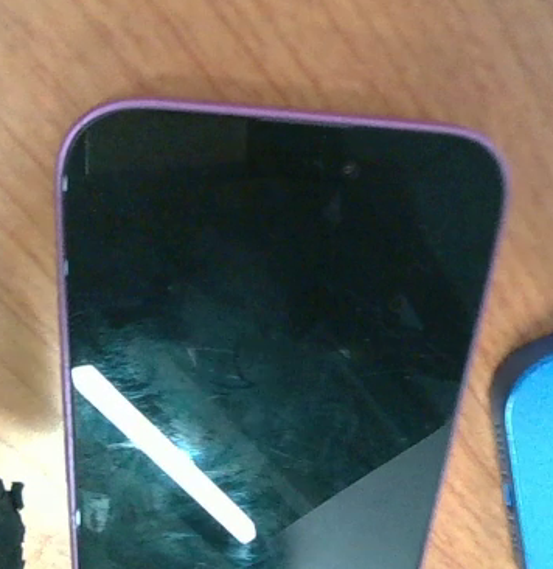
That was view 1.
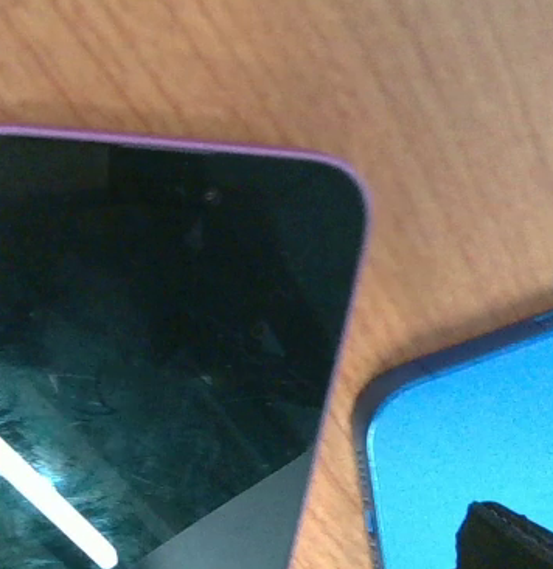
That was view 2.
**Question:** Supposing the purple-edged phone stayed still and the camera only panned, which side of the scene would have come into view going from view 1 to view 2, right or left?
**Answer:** right

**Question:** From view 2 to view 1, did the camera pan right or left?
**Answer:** left

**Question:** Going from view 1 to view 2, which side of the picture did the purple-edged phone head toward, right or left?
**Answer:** left

